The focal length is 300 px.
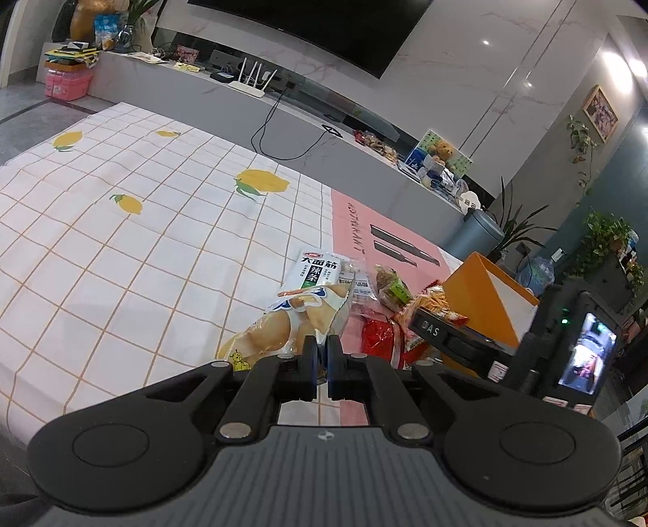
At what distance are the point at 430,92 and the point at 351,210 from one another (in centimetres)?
139.2

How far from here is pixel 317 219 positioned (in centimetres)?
47.9

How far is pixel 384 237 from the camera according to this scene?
553 mm

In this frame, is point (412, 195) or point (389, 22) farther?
point (412, 195)

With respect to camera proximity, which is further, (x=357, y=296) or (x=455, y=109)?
(x=455, y=109)

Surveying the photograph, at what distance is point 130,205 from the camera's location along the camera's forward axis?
29.1 centimetres

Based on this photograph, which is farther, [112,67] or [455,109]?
[455,109]

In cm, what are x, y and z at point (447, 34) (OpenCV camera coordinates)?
(68.9, -133.3, 120.5)

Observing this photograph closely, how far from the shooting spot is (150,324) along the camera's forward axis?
0.219 metres

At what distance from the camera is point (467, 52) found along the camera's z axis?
1.263 meters

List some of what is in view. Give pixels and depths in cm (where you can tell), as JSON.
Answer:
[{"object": "lemon-print checked cloth", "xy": [122, 251], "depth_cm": 24.7}, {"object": "yellow-and-white bread packet", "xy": [284, 324]}]

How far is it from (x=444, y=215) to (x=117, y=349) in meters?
1.770

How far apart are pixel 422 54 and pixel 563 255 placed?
2.039 m

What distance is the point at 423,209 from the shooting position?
1.663m

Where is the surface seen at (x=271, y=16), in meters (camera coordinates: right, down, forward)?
(-0.275, -1.309, 1.121)

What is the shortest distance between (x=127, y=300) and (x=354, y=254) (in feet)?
1.063

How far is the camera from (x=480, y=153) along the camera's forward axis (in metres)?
1.670

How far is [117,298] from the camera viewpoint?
0.215 meters
